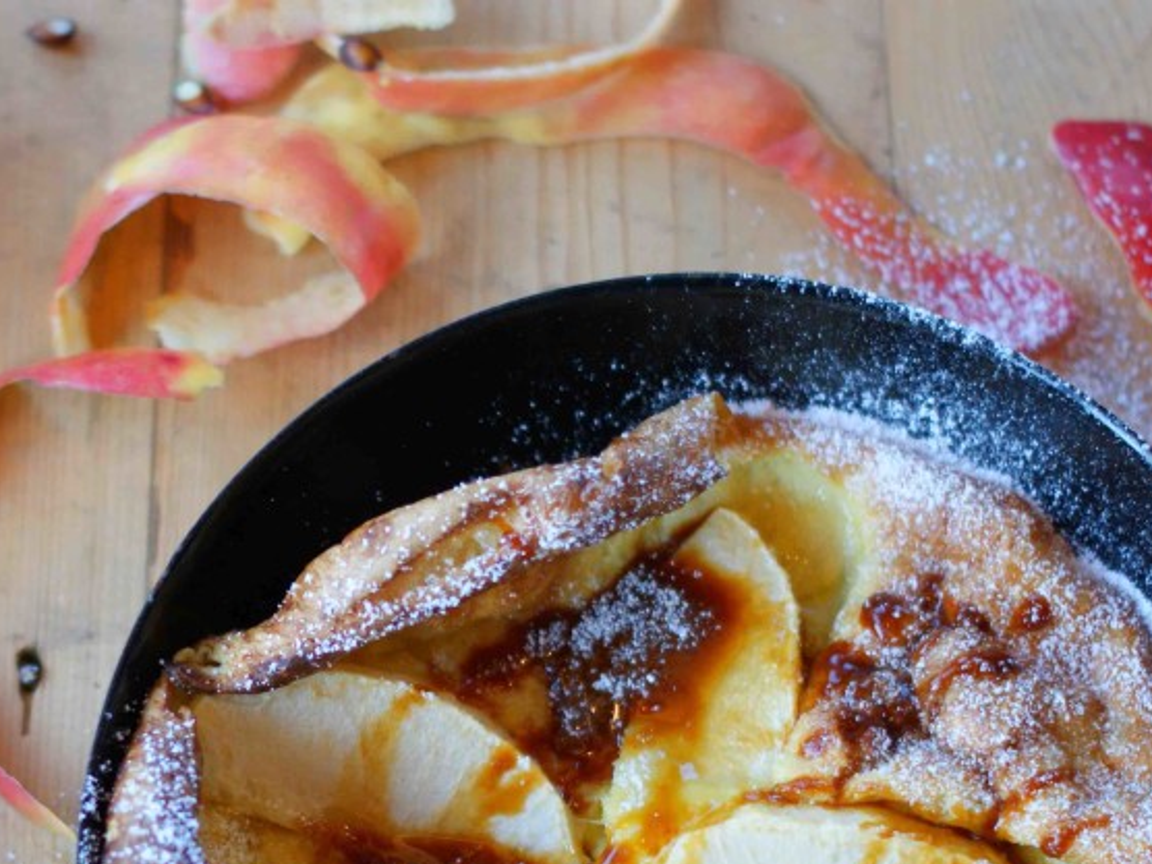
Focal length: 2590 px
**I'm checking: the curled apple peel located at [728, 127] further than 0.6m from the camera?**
No.

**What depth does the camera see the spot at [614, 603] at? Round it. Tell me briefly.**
Close to 0.36m.

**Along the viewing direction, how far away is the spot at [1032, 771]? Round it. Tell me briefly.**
0.34m.

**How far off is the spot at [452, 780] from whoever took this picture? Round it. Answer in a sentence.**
The spot at [452, 780] sits about 0.35m away.

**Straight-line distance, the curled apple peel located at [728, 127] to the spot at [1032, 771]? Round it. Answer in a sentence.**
The distance is about 0.12m.

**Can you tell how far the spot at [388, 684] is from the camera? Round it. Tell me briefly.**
0.35m from the camera.

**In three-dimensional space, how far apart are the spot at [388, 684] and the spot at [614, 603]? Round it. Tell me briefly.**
roughly 0.04m

